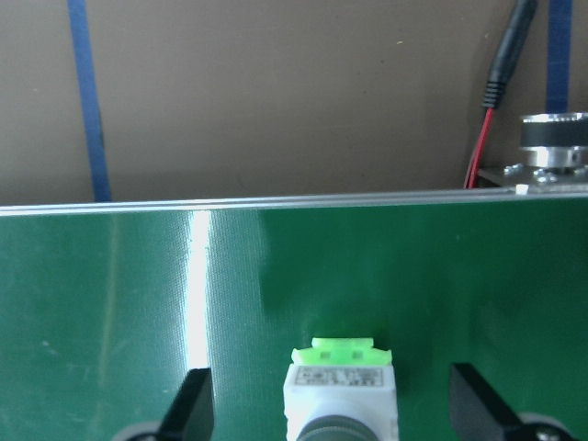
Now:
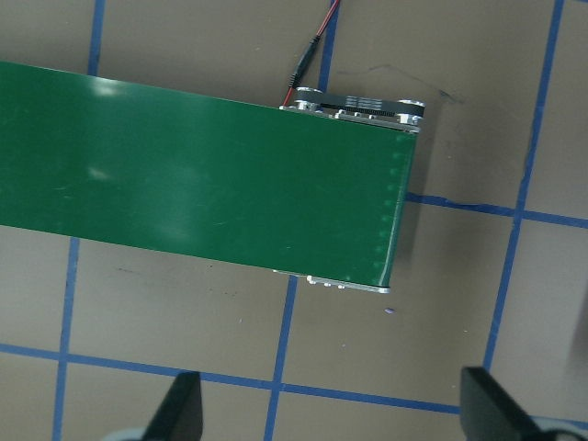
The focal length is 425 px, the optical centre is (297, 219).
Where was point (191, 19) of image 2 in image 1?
[254, 19]
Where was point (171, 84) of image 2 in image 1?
[242, 155]
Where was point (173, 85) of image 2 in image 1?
[247, 158]
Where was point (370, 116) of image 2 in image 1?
out of view
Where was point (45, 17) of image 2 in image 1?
[4, 90]
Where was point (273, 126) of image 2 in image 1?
[513, 236]
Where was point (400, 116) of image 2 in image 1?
out of view
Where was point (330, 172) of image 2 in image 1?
out of view
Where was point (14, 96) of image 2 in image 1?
out of view
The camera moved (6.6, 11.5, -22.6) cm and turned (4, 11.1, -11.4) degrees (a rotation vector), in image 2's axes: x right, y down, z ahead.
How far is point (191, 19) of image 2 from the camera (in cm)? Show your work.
Same point in image 1: (254, 19)
Lens distortion: small
Corrected for the turn = (254, 19) rotated by (-4, -11.1, 11.4) degrees = (210, 36)
Parallax in x = 210 − 191 = 19 px
Pixels from centre = 210 − 297 = -87 px
Depth = (focal length × move right − pixels from centre × move ahead) / parallax = (425 × 6.6 − (-87) × (-22.6)) / 19 = (2805 − 1966.2) / 19 = 838.8 / 19 = 44.1 cm
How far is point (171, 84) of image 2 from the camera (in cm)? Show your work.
Same point in image 1: (242, 155)
Lens distortion: small
Corrected for the turn = (242, 155) rotated by (-4, -11.1, 11.4) degrees = (168, 165)
Parallax in y = 165 − 84 = 81 px
Pixels from centre = 165 − 219 = -54 px
Depth = (focal length × move down − pixels from centre × move ahead) / parallax = (425 × 11.5 − (-54) × (-22.6)) / 81 = (4887.5 − 1220.4) / 81 = 3667.1 / 81 = 45.3 cm
